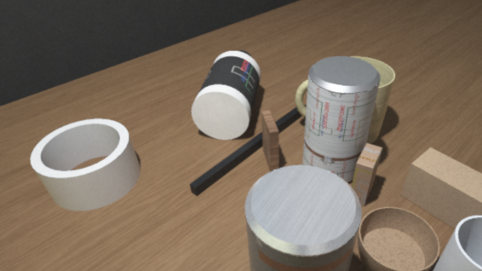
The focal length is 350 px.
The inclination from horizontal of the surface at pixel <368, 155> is 0 degrees.
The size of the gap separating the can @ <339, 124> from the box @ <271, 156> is 2.8 centimetres.
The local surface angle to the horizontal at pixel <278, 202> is 0 degrees.
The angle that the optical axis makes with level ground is 38 degrees.
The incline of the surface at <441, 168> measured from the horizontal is 0 degrees.
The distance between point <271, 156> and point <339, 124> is 8.9 centimetres.
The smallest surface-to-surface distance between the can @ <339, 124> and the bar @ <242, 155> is 5.2 centimetres.
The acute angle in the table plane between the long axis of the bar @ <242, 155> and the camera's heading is 46 degrees.
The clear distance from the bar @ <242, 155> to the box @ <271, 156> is 0.5 centimetres.
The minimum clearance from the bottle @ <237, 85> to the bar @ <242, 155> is 1.4 centimetres.
